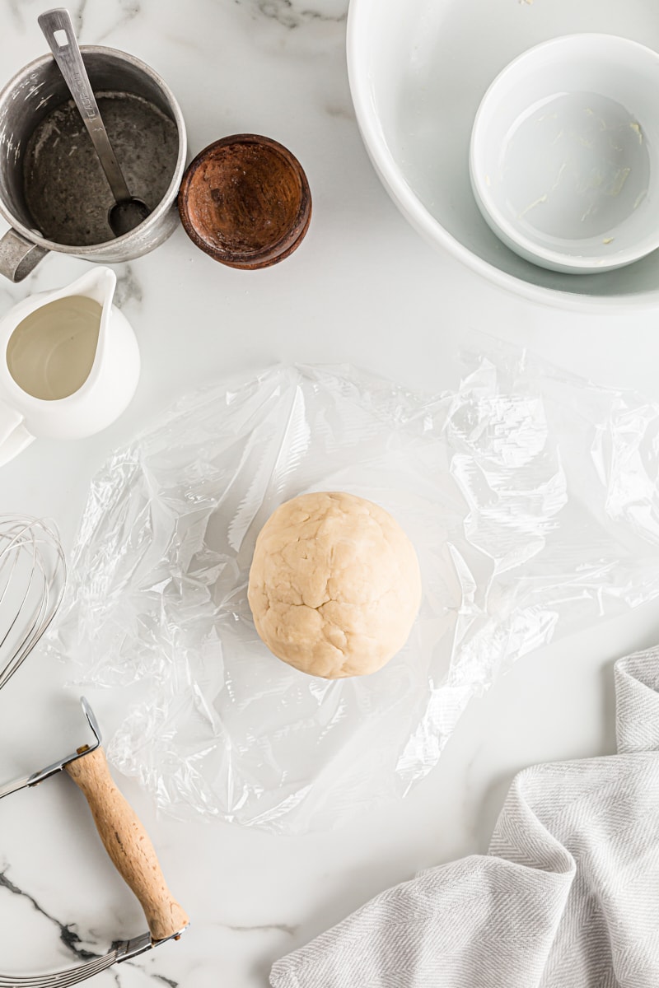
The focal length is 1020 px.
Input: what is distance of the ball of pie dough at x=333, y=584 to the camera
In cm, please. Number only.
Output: 55.6
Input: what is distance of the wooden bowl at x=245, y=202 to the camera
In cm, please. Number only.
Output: 59.8
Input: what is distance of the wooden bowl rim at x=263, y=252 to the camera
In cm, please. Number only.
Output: 57.4
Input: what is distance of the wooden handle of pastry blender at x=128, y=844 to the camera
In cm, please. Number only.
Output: 60.1
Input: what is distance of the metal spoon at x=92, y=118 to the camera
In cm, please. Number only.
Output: 53.5
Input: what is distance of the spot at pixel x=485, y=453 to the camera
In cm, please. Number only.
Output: 63.5
